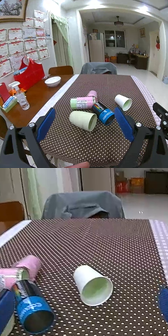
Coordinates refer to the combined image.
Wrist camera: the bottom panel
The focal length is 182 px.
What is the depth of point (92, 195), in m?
1.118
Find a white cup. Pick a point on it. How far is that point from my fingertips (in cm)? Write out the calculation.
Where the fingertips would meet: pixel (87, 291), depth ≈ 12.9 cm
White cup: pixel (91, 284), depth ≈ 39.4 cm
Ahead = object depth − fingertip depth = 39.4 − 12.9 = 26.5 cm
Right of the fingertips ≈ 1.3 cm
Down from the fingertips ≈ 5.9 cm
Distance = √(ahead² + right² + down²) = √(26.5² + 1.3² + 5.9²) = 27.2 cm
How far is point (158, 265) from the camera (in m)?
0.496
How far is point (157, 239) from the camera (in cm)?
66.6
